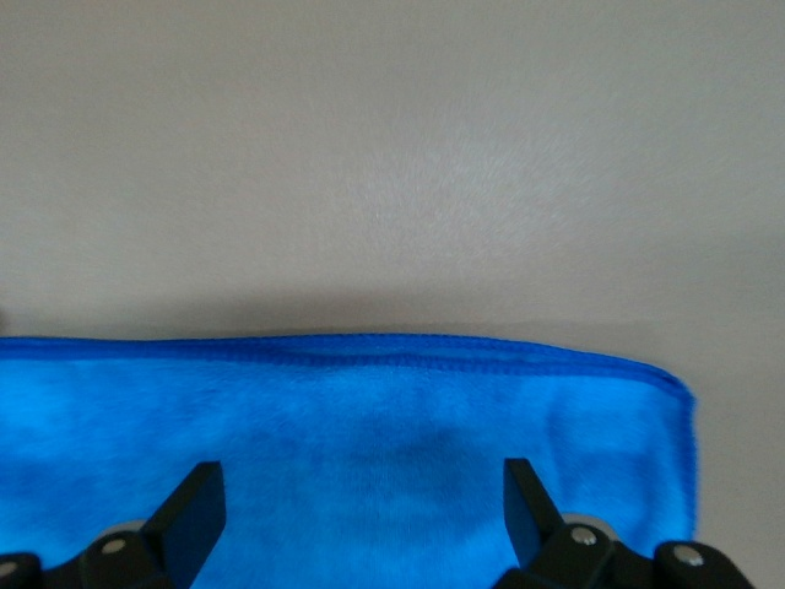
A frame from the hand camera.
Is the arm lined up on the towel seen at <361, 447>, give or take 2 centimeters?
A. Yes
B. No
A
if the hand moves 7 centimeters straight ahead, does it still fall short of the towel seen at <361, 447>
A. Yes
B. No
B
